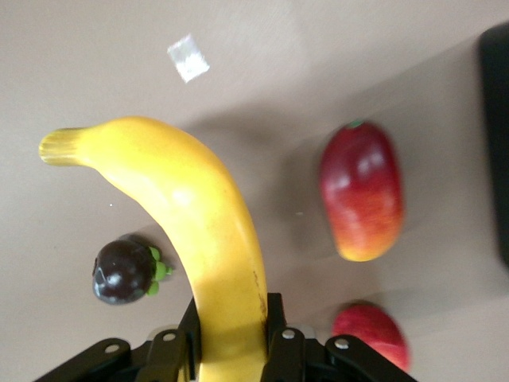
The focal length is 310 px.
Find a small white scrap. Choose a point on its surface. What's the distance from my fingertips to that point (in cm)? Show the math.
Where the fingertips would meet: at (237, 311), depth ~ 16.4 cm
Small white scrap: at (188, 56), depth ~ 25.1 cm
Forward = object depth - fingertip depth = 25.1 - 16.4 = 8.7 cm
Right of the fingertips ~ -4.6 cm
Down from the fingertips ~ -17.5 cm
Straight-line distance = sqrt(forward**2 + right**2 + down**2) = sqrt(8.7**2 + (-4.6)**2 + (-17.5)**2) = 20.1 cm
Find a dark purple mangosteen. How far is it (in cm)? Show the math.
Pixel: (123, 273)
Edges: (117, 239), (139, 298)
Size in the image = sqrt((139 - 117)**2 + (298 - 239)**2) = 63 px
Physical size ~ 6.1 cm
Distance = focal length * physical size / size in the image = 310 * 6.1 / 63 = 30.0 cm
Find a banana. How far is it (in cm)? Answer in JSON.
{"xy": [188, 231], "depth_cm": 12.0}
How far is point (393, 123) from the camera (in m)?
0.26
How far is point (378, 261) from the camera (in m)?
0.31
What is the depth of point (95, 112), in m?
0.27
